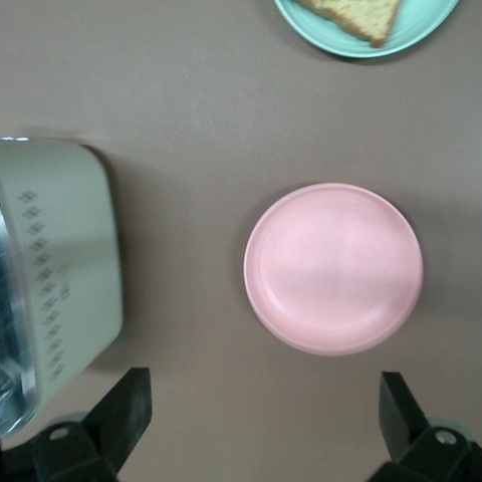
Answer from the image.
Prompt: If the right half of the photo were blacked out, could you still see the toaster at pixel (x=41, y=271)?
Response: yes

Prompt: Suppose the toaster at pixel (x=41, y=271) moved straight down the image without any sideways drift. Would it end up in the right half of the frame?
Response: no

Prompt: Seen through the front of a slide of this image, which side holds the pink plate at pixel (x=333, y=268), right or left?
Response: right

